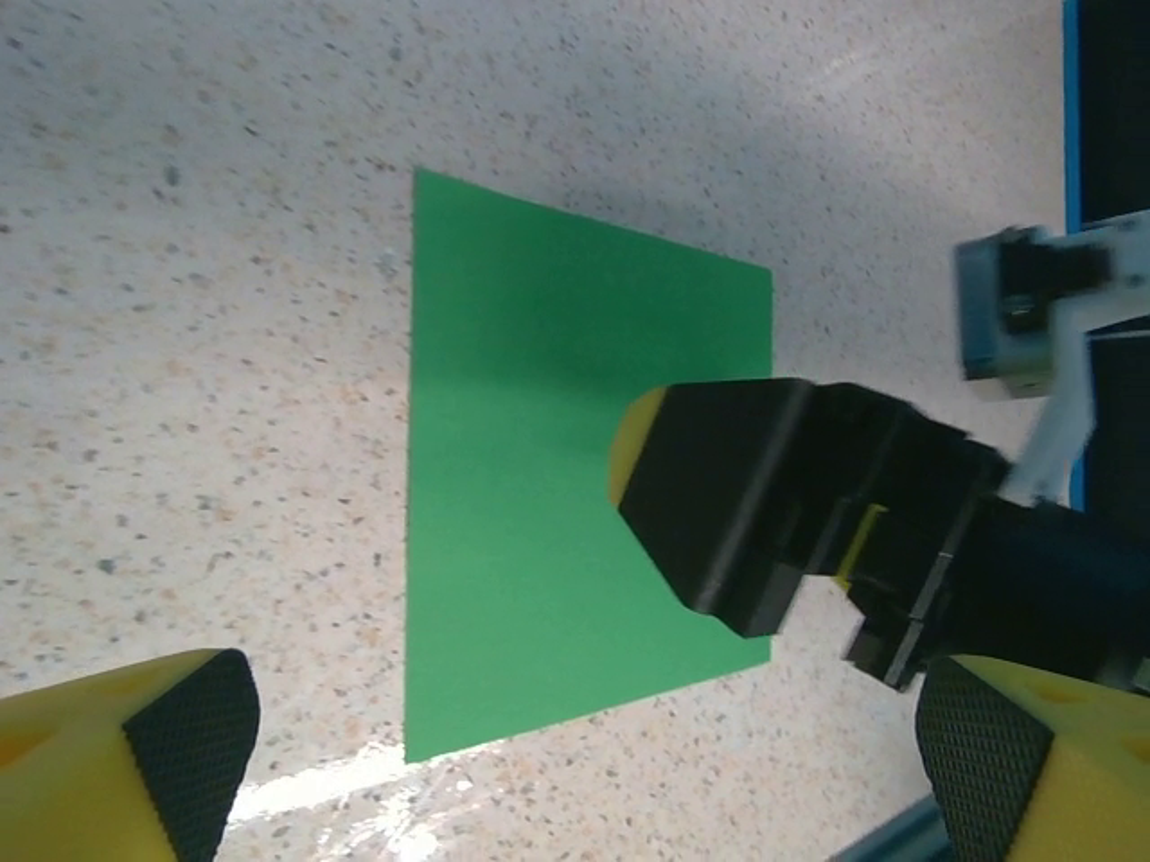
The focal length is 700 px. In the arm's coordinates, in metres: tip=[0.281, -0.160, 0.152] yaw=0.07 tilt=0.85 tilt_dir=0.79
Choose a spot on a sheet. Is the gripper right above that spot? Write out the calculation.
Sheet: at (521, 541)
Where the gripper would land: (268, 564)
Offset right in the picture ~ 0.089 m
Offset up in the picture ~ 0.001 m
Picture right, in the arm's axes = (cos(yaw), sin(yaw)) = (cos(0.07), sin(0.07)) = (0.998, 0.070)
Picture up, in the arm's axes = (-sin(yaw), cos(yaw)) = (-0.070, 0.998)
Move = offset right * picture right + offset up * picture up = 0.089 * (0.998, 0.070) + 0.001 * (-0.070, 0.998) = (0.089, 0.007) m
Target = tip + move = (0.281, -0.160) + (0.089, 0.007) = (0.370, -0.153) m
Length of the move = sqrt(0.089**2 + 0.007**2) = 0.089 m
Lined up (within 0.02 m)? 0.089 >= 0.02, so no
